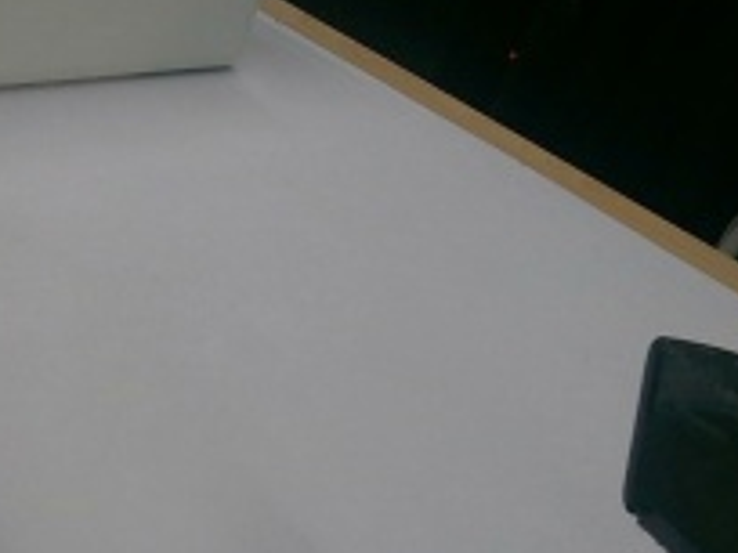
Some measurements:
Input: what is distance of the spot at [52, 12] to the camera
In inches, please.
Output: 13.1
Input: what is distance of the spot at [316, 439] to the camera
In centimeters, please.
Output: 23.6
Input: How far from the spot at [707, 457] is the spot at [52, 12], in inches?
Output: 12.8
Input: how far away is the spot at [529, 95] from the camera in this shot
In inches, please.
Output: 65.6
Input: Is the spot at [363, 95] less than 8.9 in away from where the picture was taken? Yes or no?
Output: no
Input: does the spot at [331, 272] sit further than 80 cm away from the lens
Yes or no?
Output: no
